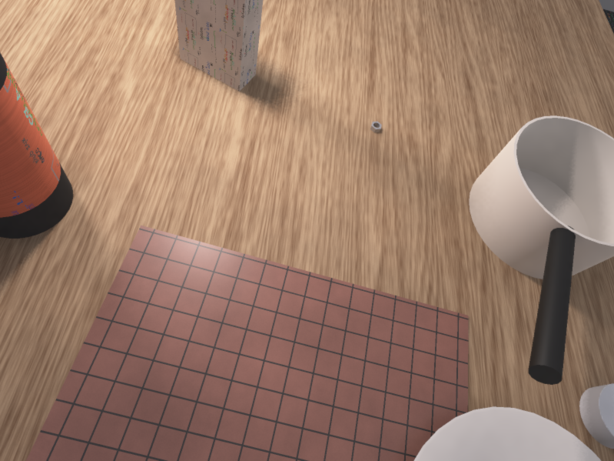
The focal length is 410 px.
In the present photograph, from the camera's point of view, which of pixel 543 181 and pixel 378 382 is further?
pixel 543 181

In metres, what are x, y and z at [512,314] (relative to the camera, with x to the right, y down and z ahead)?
(0.227, 0.092, 0.455)

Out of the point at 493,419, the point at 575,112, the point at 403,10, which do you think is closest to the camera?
the point at 493,419

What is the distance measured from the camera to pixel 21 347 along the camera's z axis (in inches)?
13.75

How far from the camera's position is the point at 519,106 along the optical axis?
2.064ft

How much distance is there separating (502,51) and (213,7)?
0.49 m

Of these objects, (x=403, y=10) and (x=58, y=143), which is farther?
(x=403, y=10)

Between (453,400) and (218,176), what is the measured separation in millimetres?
336

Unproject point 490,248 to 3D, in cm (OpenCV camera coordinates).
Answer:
(21.8, 2.2, 49.0)

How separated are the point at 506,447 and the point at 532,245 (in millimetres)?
203

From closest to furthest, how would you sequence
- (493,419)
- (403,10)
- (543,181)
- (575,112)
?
(493,419)
(543,181)
(575,112)
(403,10)

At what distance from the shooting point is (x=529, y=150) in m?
0.53

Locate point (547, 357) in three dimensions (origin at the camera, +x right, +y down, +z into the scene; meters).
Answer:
(0.176, 0.093, 0.301)

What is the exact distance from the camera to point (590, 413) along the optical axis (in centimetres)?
40.3

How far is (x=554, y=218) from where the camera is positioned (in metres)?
0.41

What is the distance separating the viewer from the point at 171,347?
14.57 inches

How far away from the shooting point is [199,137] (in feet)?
1.60

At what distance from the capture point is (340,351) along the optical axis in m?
0.40

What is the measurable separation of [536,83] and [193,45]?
53.3 cm

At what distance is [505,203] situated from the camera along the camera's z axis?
448 mm

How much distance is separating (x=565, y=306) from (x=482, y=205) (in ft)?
0.58

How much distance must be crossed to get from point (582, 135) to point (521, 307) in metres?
0.22

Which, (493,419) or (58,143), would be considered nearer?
(493,419)
